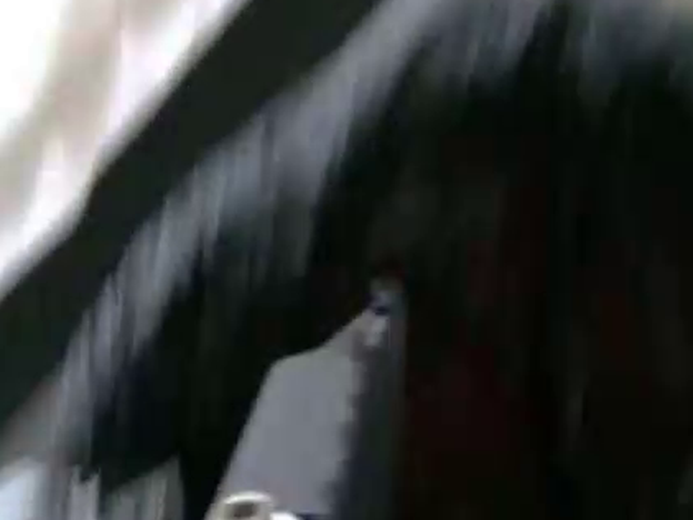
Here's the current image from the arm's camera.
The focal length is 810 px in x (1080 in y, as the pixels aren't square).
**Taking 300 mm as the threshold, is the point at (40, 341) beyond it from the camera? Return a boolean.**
True

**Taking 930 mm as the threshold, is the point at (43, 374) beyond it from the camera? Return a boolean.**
False

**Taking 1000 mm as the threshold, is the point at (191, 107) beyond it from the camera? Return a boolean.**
False

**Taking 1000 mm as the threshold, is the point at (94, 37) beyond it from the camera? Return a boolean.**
False

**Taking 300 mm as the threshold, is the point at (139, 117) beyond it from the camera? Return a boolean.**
True

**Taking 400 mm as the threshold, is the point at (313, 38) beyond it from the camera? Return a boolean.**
True

